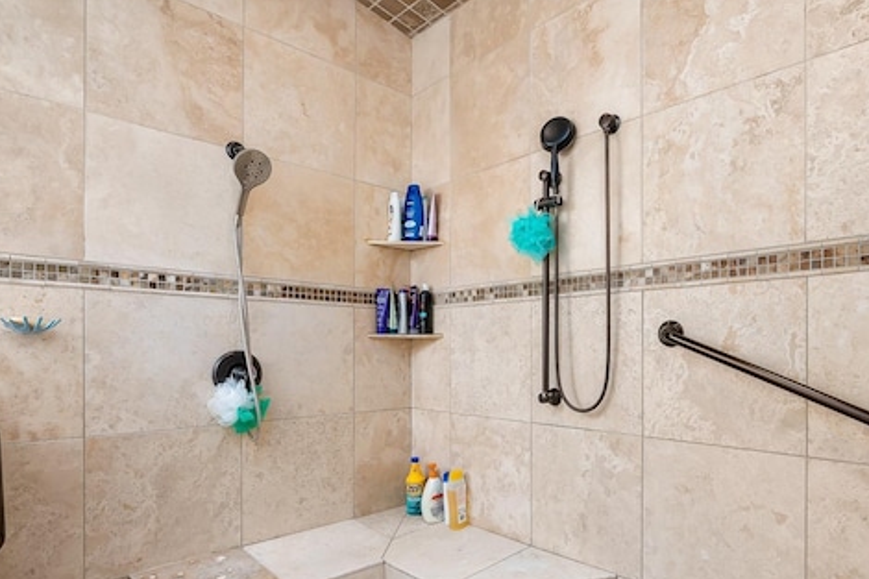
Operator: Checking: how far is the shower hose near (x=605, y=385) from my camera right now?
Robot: 158.9 cm
